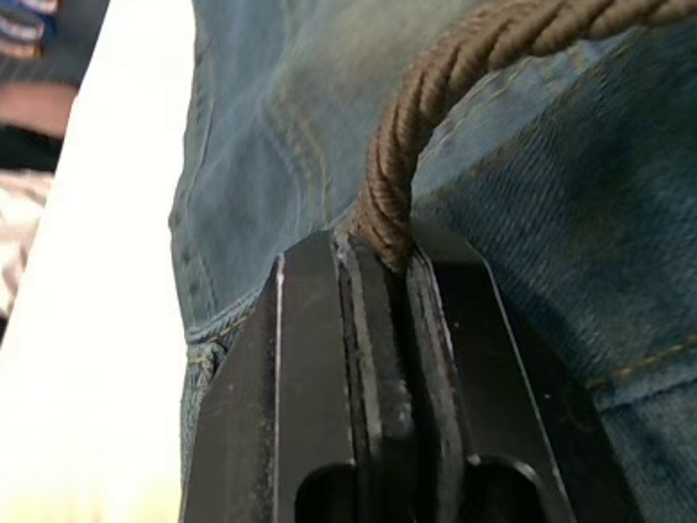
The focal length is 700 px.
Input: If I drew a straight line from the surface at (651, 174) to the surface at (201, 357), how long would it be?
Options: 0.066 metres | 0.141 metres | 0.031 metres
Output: 0.141 metres
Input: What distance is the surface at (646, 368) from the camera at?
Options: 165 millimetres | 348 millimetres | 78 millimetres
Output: 78 millimetres
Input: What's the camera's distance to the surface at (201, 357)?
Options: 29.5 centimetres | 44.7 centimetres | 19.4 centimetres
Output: 19.4 centimetres
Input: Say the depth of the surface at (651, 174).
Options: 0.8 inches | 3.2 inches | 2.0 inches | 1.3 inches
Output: 3.2 inches
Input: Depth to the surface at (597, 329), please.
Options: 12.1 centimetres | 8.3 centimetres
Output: 8.3 centimetres
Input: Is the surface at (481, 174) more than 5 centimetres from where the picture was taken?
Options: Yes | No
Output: Yes
